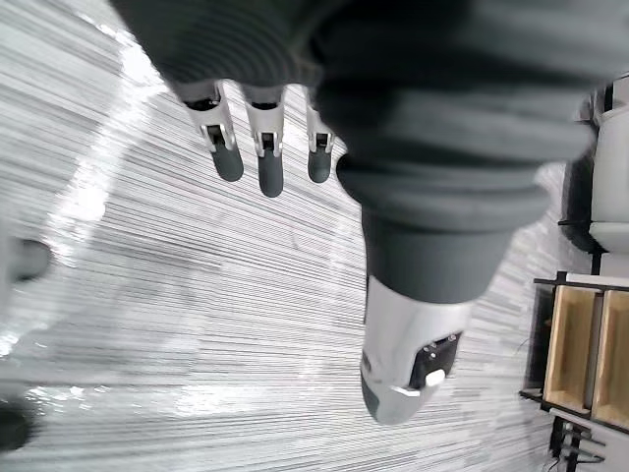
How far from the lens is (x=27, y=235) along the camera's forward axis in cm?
42.8

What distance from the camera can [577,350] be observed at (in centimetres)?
138.4

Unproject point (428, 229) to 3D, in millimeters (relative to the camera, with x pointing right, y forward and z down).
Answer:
(23, 65, -3)

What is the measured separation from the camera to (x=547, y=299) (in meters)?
1.510

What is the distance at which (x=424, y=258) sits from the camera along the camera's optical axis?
0.223 ft

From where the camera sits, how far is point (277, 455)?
671 mm

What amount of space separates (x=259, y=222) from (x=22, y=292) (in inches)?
15.09

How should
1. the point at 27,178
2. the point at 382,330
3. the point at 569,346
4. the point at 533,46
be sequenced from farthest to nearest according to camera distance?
the point at 569,346 → the point at 27,178 → the point at 382,330 → the point at 533,46

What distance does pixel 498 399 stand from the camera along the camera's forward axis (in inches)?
49.12

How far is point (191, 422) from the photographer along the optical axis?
0.563 m

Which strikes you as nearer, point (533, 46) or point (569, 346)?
point (533, 46)

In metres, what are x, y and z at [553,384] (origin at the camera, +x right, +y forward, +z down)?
(1.065, 1.360, 0.646)

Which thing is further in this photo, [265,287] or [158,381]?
[265,287]

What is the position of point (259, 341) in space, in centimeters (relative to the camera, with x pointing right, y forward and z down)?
(-13.3, 64.1, 21.0)

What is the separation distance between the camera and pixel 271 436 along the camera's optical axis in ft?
2.171

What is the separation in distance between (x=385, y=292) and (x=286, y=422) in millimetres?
728

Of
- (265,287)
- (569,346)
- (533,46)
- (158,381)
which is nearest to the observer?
(533,46)

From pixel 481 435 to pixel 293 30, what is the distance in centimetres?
150.9

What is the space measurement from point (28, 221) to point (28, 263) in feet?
0.198

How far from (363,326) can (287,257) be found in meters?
0.305

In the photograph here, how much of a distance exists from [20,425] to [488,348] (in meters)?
1.355

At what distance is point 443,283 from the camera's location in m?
0.069
